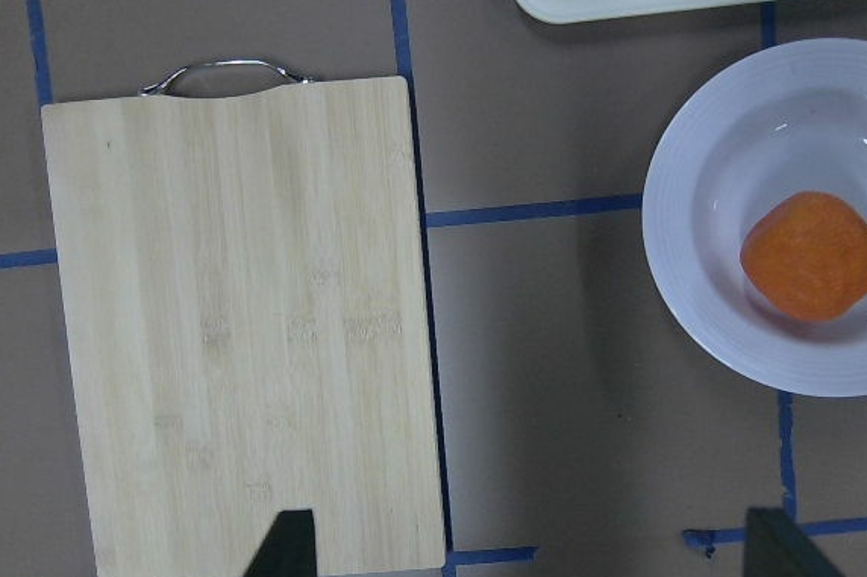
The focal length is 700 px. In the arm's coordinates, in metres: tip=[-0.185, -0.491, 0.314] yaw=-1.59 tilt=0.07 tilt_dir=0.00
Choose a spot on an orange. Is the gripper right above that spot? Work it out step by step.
Orange: pixel (810, 253)
Where the gripper would land: (492, 339)
Error right in the picture ≈ 0.187 m
Error up in the picture ≈ 0.055 m
Picture right, in the arm's axes = (cos(yaw), sin(yaw)) = (cos(-1.59), sin(-1.59)) = (-0.019, -1.000)
Picture up, in the arm's axes = (-sin(yaw), cos(yaw)) = (1.000, -0.019)
Move = error right · picture right + error up · picture up = 0.187 · (-0.019, -1.000) + 0.055 · (1.000, -0.019) = (0.051, -0.188) m
Target = tip + move = (-0.185, -0.491) + (0.051, -0.188) = (-0.134, -0.679) m
Distance to move = √(0.051² + (-0.188)²) = 0.195 m
Lined up (within 0.02 m)? 0.195 ≥ 0.02, so no
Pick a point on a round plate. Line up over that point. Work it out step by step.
Round plate: pixel (840, 117)
Where the gripper would land: (492, 339)
Error right in the picture ≈ 0.222 m
Error up in the picture ≈ 0.139 m
Picture right, in the arm's axes = (cos(yaw), sin(yaw)) = (cos(-1.59), sin(-1.59)) = (-0.019, -1.000)
Picture up, in the arm's axes = (-sin(yaw), cos(yaw)) = (1.000, -0.019)
Move = error right · picture right + error up · picture up = 0.222 · (-0.019, -1.000) + 0.139 · (1.000, -0.019) = (0.135, -0.225) m
Target = tip + move = (-0.185, -0.491) + (0.135, -0.225) = (-0.050, -0.716) m
Distance to move = √(0.135² + (-0.225)²) = 0.262 m
Lined up before the move (within 0.02 m)? 0.262 ≥ 0.02, so no
